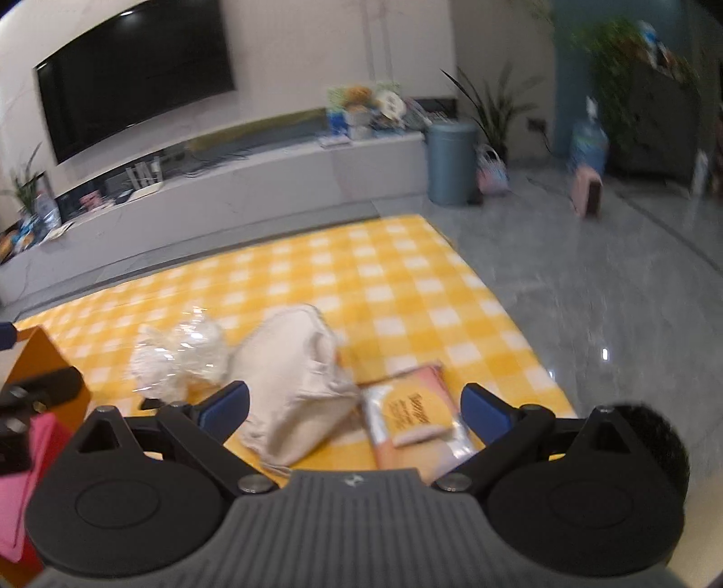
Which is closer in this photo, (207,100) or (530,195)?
(207,100)

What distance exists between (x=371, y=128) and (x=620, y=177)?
1820 millimetres

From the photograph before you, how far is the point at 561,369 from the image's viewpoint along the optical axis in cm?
71.9

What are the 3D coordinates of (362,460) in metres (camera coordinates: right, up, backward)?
(0.004, -0.115, -0.234)

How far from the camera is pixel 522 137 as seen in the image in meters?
1.75

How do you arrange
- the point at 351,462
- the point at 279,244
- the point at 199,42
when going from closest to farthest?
1. the point at 351,462
2. the point at 279,244
3. the point at 199,42

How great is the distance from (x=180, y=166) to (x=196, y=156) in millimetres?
105

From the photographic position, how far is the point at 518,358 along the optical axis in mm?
289

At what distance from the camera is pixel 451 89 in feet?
5.02

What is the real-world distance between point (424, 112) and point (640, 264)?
1.28 metres

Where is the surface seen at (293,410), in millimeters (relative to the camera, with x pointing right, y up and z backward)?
(-48, -77, -240)

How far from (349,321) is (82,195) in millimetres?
2083

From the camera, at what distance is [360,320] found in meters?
0.35

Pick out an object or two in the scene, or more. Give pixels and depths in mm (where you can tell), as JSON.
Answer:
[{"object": "cream fabric pouch", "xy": [294, 385], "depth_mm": 257}, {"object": "yellow checked cloth", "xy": [361, 281], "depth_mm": 408}, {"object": "orange box", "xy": [40, 367]}]

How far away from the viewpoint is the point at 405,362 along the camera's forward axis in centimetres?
30.5

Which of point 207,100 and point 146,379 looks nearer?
point 146,379

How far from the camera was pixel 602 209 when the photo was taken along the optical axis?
4.559 feet

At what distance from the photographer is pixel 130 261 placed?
4.905ft
